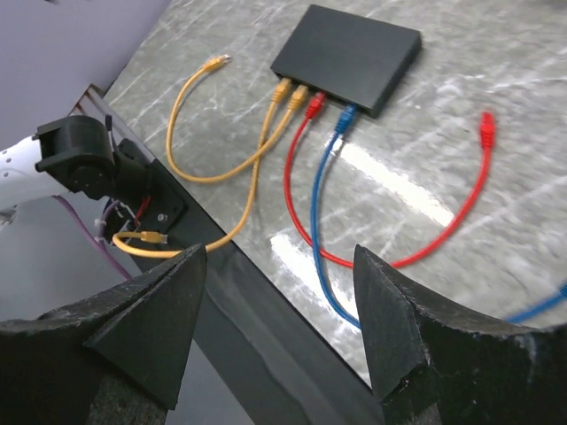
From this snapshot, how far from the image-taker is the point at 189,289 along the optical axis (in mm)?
124

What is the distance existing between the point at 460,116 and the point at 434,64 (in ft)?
0.23

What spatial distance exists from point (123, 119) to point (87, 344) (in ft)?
2.06

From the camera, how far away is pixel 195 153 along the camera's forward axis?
0.51 metres

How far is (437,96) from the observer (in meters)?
0.37

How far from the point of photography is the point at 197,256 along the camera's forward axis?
13.4 centimetres

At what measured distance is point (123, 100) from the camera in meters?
0.62

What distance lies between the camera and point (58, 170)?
401 millimetres

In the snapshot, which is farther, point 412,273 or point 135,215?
point 135,215

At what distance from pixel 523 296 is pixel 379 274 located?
0.853ft

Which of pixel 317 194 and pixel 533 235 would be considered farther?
pixel 317 194

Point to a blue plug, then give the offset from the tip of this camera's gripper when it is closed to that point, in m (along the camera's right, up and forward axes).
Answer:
[345, 115], offset (0.068, 0.126, 0.243)

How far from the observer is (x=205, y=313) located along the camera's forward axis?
426 millimetres

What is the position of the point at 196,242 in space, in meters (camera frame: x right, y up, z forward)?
(-0.124, -0.042, 0.462)

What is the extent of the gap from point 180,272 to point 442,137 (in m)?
0.33

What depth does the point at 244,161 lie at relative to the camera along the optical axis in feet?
1.52

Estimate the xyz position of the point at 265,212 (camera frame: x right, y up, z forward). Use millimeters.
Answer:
(-30, -3, 429)

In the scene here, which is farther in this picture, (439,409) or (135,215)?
(135,215)
